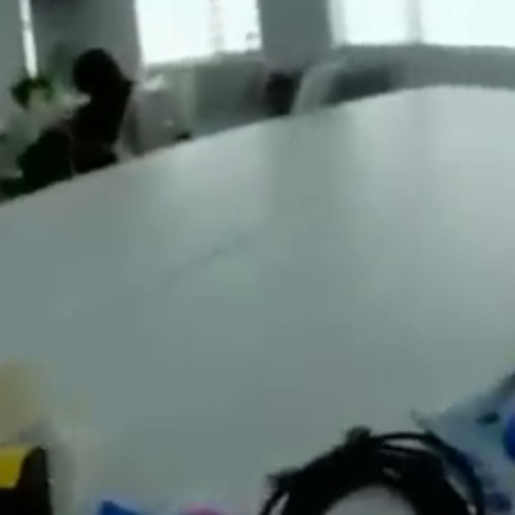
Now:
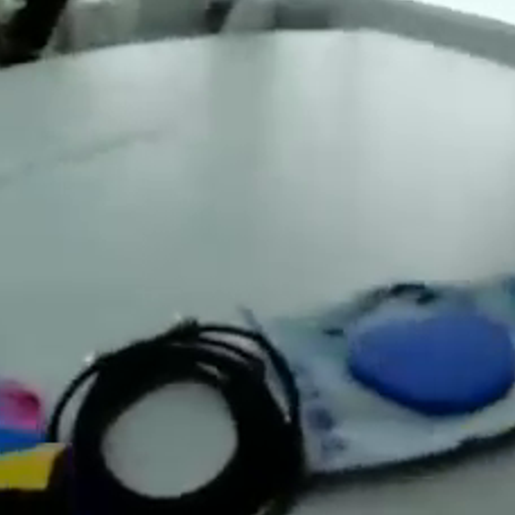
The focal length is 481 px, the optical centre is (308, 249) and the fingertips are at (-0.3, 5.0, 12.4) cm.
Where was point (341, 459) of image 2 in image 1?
out of view
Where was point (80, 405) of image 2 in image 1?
out of view
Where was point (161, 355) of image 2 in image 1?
[345, 467]
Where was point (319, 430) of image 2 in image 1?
[500, 512]
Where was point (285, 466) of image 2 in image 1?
out of view
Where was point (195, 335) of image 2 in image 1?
[376, 444]
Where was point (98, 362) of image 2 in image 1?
[285, 481]
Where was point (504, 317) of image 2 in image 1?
out of view
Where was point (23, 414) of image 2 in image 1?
out of view
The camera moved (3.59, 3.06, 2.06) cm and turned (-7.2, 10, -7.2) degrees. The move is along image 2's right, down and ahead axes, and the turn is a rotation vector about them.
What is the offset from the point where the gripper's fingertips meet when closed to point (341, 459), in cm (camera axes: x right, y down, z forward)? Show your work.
Same point in image 1: out of view, so can't triangulate
Depth ≈ 18.8 cm
Right of the camera ≈ 1.4 cm
Down from the camera ≈ 8.8 cm
From the fingertips = (right, down, depth) - fingertips = (1.4, 8.8, 18.8) - (-0.3, 5.0, 12.4) = (1.7, 3.8, 6.4) cm
If I closed now, would that point be between the fingertips? no
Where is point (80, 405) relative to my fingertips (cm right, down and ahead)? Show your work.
Same point in image 1: out of view, so can't triangulate
Depth ≈ 19.4 cm
Right of the camera ≈ -10.5 cm
Down from the camera ≈ 7.2 cm
From the fingertips = (right, down, depth) - fingertips = (-10.5, 7.2, 19.4) - (-0.3, 5.0, 12.4) = (-10.2, 2.2, 7.0) cm
If I closed now, would that point be between the fingertips? no
